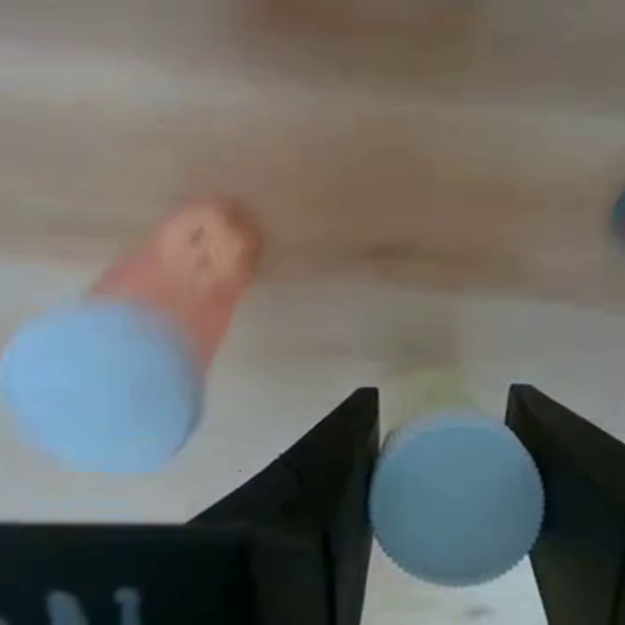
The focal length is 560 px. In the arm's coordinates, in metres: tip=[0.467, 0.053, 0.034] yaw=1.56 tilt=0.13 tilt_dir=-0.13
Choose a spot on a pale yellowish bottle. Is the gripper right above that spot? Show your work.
Pale yellowish bottle: pixel (457, 495)
Going straight down, the gripper lands at: (437, 412)
Offset right in the picture ≈ 0.001 m
Offset up in the picture ≈ 0.008 m (measured in the arm's xy plane; from this camera angle, the point appears below the landing spot)
Picture right, in the arm's axes = (cos(yaw), sin(yaw)) = (cos(1.56), sin(1.56)) = (0.011, 1.000)
Picture up, in the arm's axes = (-sin(yaw), cos(yaw)) = (-1.000, 0.011)
Move = offset right * picture right + offset up * picture up = 0.001 * (0.011, 1.000) + 0.008 * (-1.000, 0.011) = (-0.008, 0.001) m
Target = tip + move = (0.467, 0.053) + (-0.008, 0.001) = (0.459, 0.054) m
Length of the move = sqrt((-0.008)^2 + 0.001^2) = 0.008 m
Lined up (within 0.02 m)? 0.008 < 0.02, so yes
